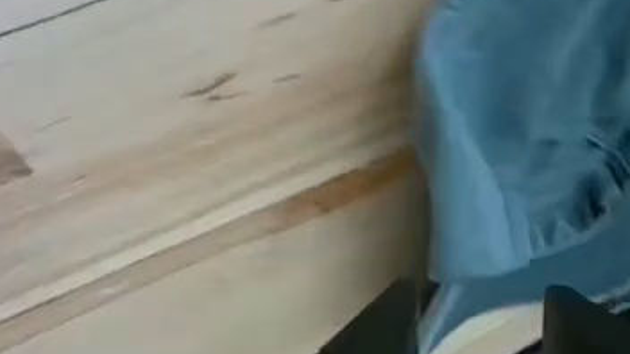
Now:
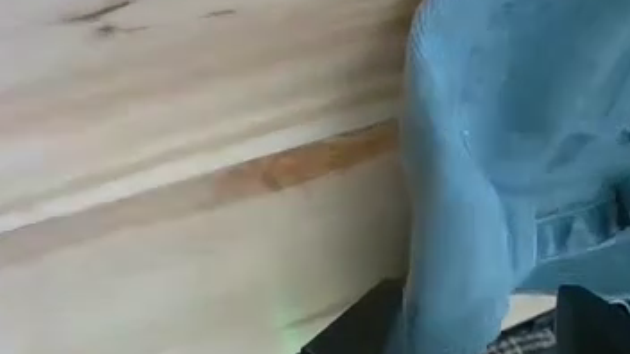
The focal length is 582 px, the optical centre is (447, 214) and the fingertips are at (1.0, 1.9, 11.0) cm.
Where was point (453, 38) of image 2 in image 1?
[446, 54]
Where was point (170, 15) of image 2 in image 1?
[253, 83]
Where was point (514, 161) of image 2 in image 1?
[502, 164]
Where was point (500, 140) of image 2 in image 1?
[488, 143]
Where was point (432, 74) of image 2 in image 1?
[435, 84]
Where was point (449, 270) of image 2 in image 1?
[466, 254]
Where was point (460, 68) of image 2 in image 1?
[453, 81]
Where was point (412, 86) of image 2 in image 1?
[422, 96]
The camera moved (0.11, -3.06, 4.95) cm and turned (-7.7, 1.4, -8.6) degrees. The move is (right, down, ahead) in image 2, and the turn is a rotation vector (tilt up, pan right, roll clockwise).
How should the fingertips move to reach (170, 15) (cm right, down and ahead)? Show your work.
In image 1: (253, 83)
Lens distortion: small
Without the rotation = (253, 83) rotated by (7.7, -1.4, 8.6) degrees = (257, -34)
Shift in x = 257 − 170 = 87 px
Pixels from centre = 257 − 447 = -190 px
Depth = (focal length × move right − pixels from centre × move ahead) / shift = (582 × 0.11 − (-190) × 4.95) / 87 = (64.02 − (-940.5)) / 87 = 1004.52 / 87 = 11.5 cm
Right of the camera = (x − centre x) × depth / focal length = (170 − 447) × 11.5 / 582 = -5.5 cm
Down from the camera = (y − centre y) × depth / focal length = (15 − 214) × 11.5 / 582 = -3.9 cm
From the fingertips = (right, down, depth) − fingertips = (-5.5, -3.9, 11.5) − (1.0, 1.9, 11.0) = (-6.5, -5.8, 0.5) cm
Between the fingers? no
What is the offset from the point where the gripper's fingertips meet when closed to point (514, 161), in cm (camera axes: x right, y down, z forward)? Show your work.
In image 1: (502, 164)
Lens distortion: small
Without the rotation = (502, 164) rotated by (7.7, -1.4, 8.6) degrees = (502, 92)
Shift in y = 92 − 161 = -69 px
Pixels from centre = 92 − 214 = -122 px
Depth = (focal length × move down − pixels from centre × move ahead) / shift = (582 × (-3.06) − (-122) × 4.95) / (-69) = (-1780.92 − (-603.9)) / (-69) = -1177.02 / (-69) = 17.1 cm
Right of the camera = (x − centre x) × depth / focal length = (514 − 447) × 17.1 / 582 = 2.0 cm
Down from the camera = (y − centre y) × depth / focal length = (161 − 214) × 17.1 / 582 = -1.6 cm
From the fingertips = (right, down, depth) − fingertips = (2.0, -1.6, 17.1) − (1.0, 1.9, 11.0) = (1.0, -3.5, 6.1) cm
Between the fingers? no
